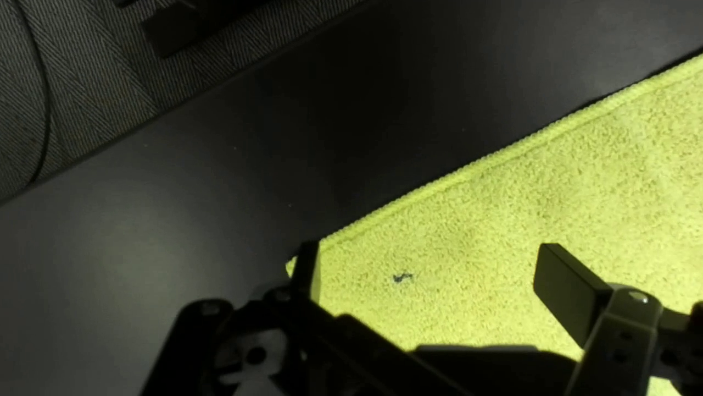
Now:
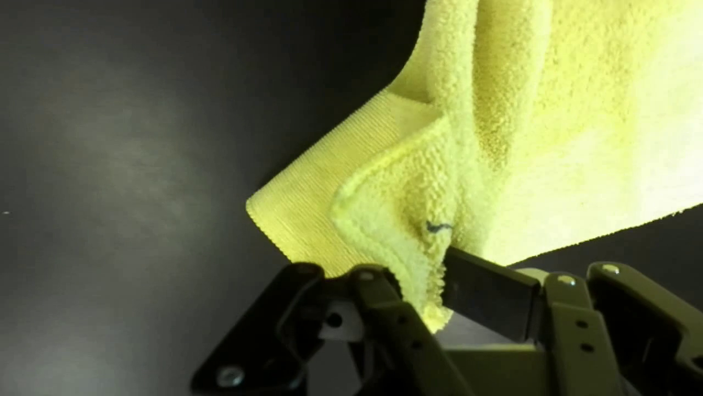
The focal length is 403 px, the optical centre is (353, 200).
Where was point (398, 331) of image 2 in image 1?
on the gripper
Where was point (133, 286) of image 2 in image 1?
out of view
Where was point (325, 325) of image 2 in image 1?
on the gripper
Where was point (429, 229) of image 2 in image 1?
moved
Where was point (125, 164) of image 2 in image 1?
out of view
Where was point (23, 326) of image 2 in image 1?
out of view
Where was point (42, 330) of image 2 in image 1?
out of view
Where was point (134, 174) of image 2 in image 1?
out of view
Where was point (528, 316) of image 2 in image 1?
on the gripper
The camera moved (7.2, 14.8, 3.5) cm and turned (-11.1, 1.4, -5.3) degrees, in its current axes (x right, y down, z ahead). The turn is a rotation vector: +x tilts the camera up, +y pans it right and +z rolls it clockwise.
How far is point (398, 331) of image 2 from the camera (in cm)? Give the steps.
In image 1: it moves with the camera, so can't triangulate
Depth by eye ≈ 9.4 cm
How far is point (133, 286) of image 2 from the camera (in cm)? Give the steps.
In image 1: out of view, so can't triangulate
Depth by eye ≈ 26.5 cm
